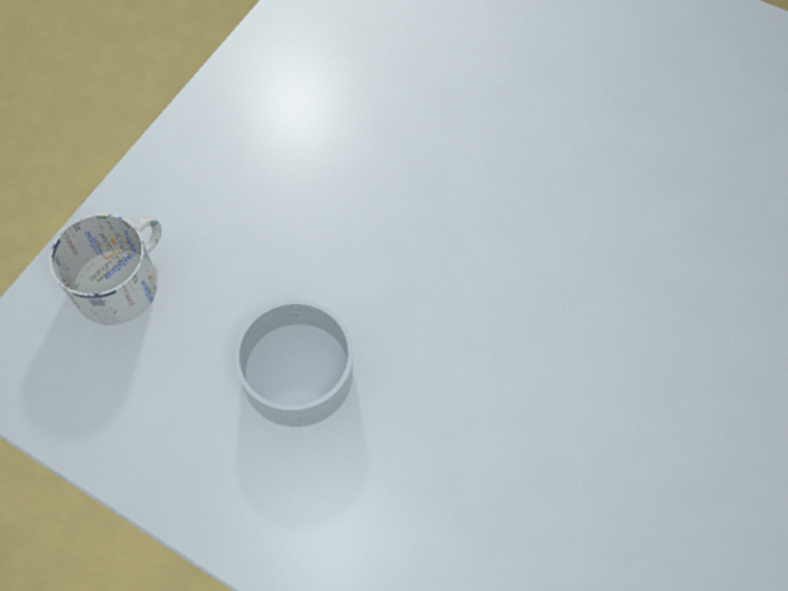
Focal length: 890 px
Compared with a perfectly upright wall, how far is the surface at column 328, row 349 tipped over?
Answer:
About 90°.
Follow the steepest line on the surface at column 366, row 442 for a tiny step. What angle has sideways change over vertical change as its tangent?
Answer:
About 90°.
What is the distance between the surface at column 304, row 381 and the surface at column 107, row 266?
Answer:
About 250 millimetres.
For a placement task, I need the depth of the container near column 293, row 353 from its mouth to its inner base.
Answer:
About 47 millimetres.
